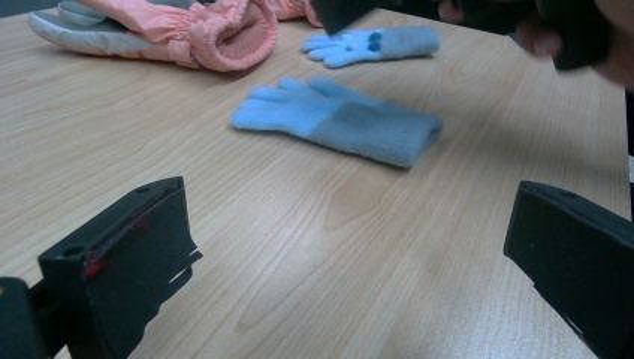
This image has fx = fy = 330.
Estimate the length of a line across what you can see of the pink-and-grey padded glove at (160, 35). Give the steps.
Real size ≈ 20.8 cm
Opposite edges: (41, 35), (275, 35)
Size in the image = 275 − 41 = 234 px
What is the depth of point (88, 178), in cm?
17.9
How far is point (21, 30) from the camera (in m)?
0.345
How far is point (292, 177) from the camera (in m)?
0.186
